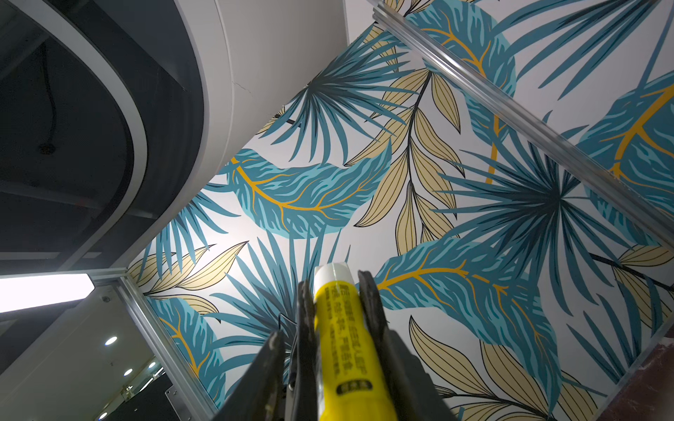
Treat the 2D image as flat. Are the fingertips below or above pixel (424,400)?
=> In the 2D image, the fingertips are above pixel (424,400).
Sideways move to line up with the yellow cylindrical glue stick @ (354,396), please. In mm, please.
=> From here, 6 millimetres right.
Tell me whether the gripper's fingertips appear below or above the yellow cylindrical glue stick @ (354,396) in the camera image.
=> The gripper's fingertips appear above the yellow cylindrical glue stick @ (354,396) in the camera image.
